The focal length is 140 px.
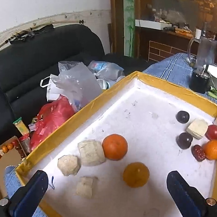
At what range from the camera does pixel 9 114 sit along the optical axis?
0.643 meters

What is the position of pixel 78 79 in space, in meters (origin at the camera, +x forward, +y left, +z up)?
(0.562, 0.118, 0.118)

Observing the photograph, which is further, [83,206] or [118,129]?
[118,129]

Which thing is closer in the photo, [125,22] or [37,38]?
[37,38]

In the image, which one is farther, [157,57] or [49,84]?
[157,57]

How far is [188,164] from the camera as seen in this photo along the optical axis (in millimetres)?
181

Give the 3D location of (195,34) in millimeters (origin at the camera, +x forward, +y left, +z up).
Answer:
(761, -596, 550)

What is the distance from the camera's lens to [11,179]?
0.168 meters

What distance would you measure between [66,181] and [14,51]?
840 millimetres

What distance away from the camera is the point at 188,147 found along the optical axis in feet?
0.651

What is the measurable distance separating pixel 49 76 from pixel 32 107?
0.215m

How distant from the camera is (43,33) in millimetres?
811

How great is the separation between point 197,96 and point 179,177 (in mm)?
243

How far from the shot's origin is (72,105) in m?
0.615

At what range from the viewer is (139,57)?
3.941 ft

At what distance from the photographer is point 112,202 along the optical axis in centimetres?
14.0

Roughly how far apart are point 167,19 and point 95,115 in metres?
1.221
